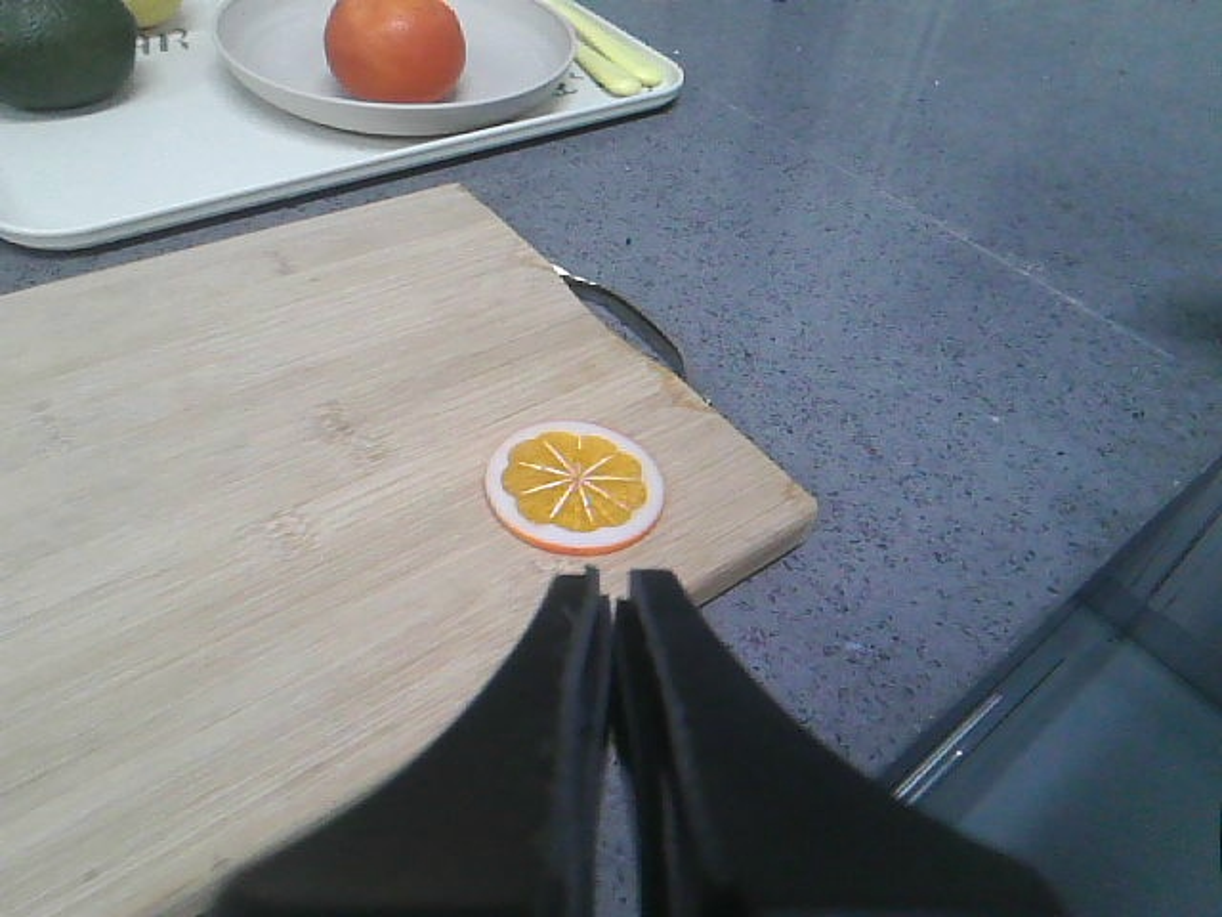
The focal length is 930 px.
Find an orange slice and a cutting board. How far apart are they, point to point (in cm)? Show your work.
Orange slice: at (575, 488), depth ≈ 30.1 cm
Cutting board: at (251, 514), depth ≈ 28.7 cm
Difference in the image plane ≈ 9.9 cm
Depth difference = 30.1 − 28.7 = 1.4 cm
Distance = √(difference in the image plane² + depth difference²) = √(9.9² + 1.4²) = 10.0 cm
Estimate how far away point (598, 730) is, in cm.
10.0
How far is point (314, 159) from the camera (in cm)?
46.8
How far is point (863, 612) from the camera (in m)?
0.299
